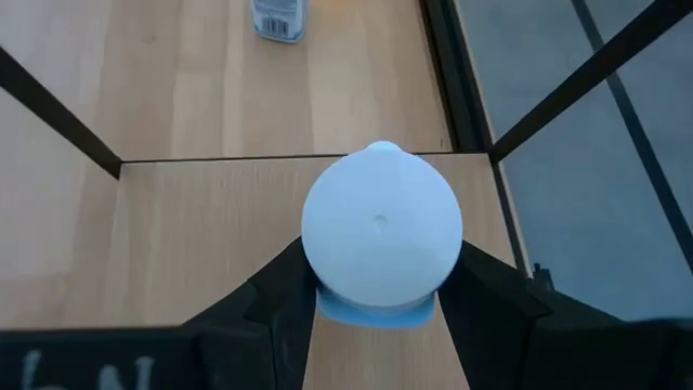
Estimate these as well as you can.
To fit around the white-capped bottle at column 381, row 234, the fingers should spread 3.8 centimeters.
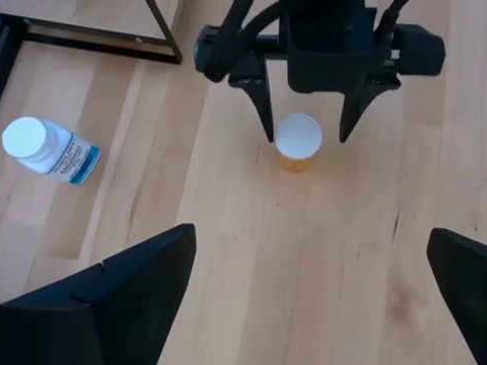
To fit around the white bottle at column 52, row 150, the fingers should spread 4.9 centimeters.
